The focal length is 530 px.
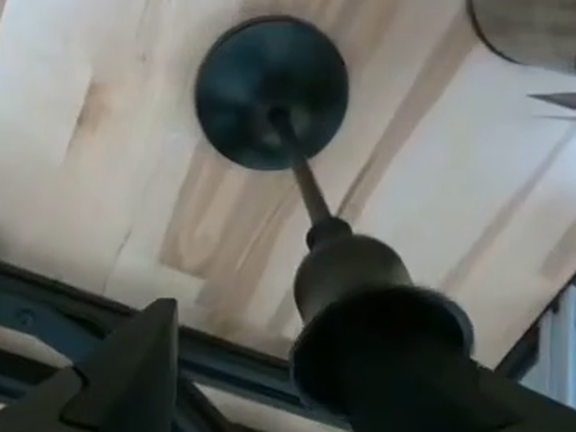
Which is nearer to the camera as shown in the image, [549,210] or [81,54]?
[81,54]

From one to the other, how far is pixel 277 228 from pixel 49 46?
0.14 m

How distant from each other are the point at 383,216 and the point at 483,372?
0.21 metres

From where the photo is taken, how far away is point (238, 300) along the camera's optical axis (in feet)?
0.95

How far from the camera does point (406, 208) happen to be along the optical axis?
282mm

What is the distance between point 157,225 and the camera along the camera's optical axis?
0.865 feet

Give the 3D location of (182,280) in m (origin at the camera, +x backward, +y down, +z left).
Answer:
(-0.279, 0.035, 0.057)

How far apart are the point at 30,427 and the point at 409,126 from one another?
0.24m

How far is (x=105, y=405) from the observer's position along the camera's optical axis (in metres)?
0.06

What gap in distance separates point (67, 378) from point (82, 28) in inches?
7.67

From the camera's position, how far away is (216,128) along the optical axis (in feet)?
0.78

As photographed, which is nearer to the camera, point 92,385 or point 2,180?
point 92,385

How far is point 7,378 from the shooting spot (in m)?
0.27

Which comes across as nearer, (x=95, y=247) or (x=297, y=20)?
(x=297, y=20)

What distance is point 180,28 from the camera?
0.745ft

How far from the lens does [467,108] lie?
264 mm

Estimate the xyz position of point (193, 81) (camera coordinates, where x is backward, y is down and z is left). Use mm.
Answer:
(-238, -61, 43)

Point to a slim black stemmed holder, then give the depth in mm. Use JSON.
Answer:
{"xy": [269, 69], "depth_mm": 231}
